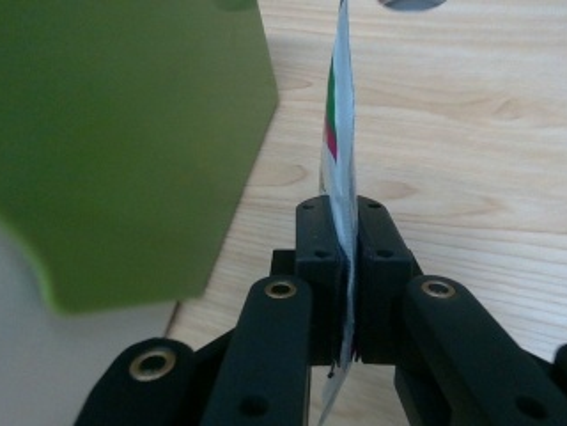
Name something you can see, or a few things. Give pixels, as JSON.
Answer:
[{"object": "thin sachet", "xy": [337, 134]}]

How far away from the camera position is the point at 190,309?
16.0 centimetres

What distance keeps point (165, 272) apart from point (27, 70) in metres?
0.08

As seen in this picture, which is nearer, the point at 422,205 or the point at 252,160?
the point at 422,205

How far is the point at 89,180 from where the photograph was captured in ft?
0.32

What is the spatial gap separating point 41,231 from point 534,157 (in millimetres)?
192

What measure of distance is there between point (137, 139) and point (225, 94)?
0.06 m

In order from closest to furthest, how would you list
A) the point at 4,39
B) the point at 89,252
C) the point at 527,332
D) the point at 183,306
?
1. the point at 4,39
2. the point at 89,252
3. the point at 527,332
4. the point at 183,306

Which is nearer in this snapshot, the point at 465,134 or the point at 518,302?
the point at 518,302

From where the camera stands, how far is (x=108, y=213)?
10.5 centimetres

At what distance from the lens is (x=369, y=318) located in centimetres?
7.9

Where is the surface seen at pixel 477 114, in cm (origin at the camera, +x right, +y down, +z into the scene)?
(9.9, -5.0, 19.1)

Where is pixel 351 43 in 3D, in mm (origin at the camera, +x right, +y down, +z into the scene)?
(43, -107, 240)

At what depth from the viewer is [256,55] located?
0.602 ft

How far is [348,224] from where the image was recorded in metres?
0.09

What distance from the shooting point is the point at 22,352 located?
0.303ft

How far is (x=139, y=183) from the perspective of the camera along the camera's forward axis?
115 millimetres

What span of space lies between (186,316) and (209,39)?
10.8cm
